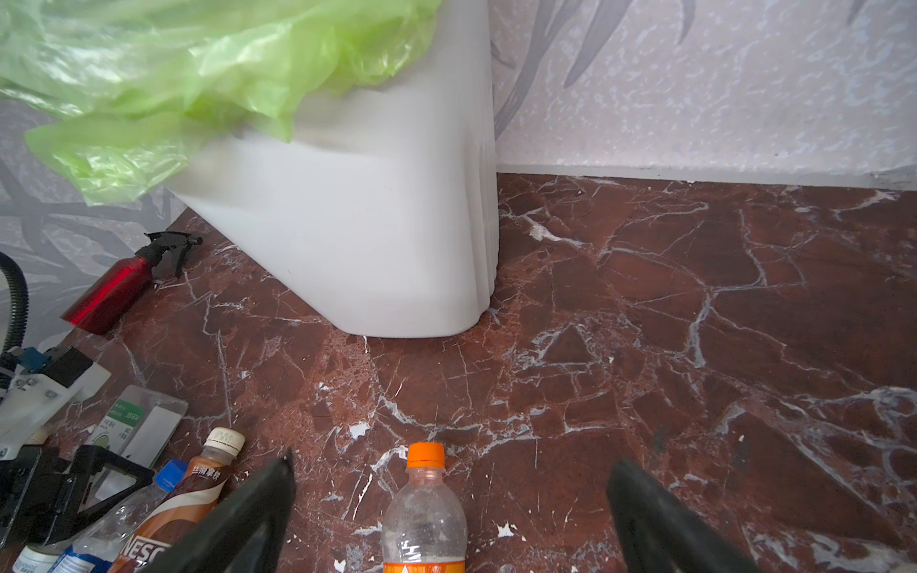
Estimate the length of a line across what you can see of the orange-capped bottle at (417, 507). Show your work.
Physical size ≈ 5.4 cm
Opposite edges: (388, 507), (462, 507)
Size in pixels = 462 - 388 = 74 px
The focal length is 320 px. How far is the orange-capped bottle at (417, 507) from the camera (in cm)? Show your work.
Depth = focal length * physical size / size in pixels = 320 * 5.4 / 74 = 23.4 cm
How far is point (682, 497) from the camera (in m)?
0.239
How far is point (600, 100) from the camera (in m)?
0.399
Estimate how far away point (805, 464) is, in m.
0.233
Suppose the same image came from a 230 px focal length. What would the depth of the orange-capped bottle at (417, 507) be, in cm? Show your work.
Depth = focal length * physical size / size in pixels = 230 * 5.4 / 74 = 16.8 cm
